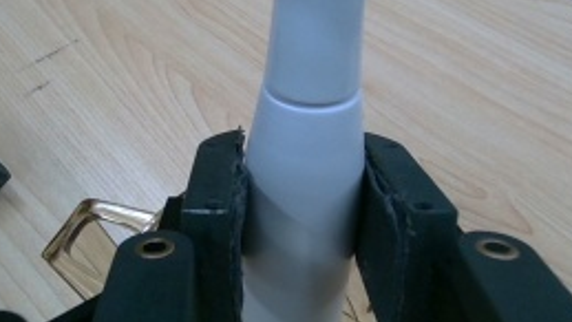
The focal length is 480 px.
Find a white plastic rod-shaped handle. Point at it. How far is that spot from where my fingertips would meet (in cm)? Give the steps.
Where the fingertips would meet: pixel (293, 168), depth: about 11.2 cm
White plastic rod-shaped handle: pixel (308, 151), depth: about 8.3 cm
Ahead = object depth - fingertip depth = 8.3 - 11.2 = -2.9 cm
Right of the fingertips: about 0.0 cm
Down from the fingertips: about -0.5 cm
Straight-line distance = sqrt(ahead^2 + right^2 + down^2) = sqrt((-2.9)^2 + 0.0^2 + (-0.5)^2) = 2.9 cm
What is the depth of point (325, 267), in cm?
9.3
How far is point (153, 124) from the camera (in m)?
0.26
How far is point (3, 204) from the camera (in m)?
0.23
